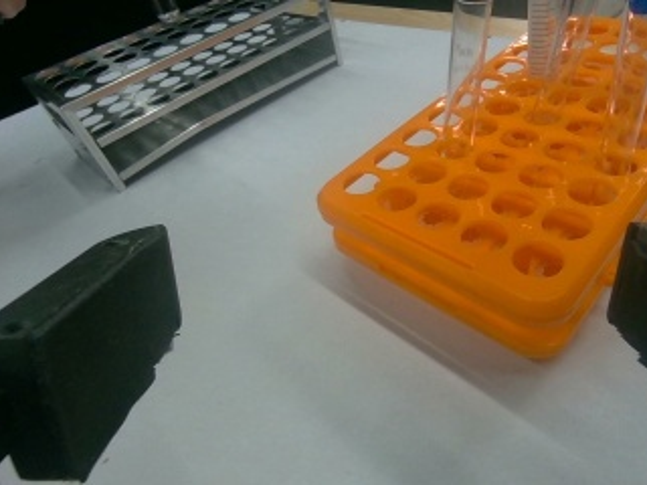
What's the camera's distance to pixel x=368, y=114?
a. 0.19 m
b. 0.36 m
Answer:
b
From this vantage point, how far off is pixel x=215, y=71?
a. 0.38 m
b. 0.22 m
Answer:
a
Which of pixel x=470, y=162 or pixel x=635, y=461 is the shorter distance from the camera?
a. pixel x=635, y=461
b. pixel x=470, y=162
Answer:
a
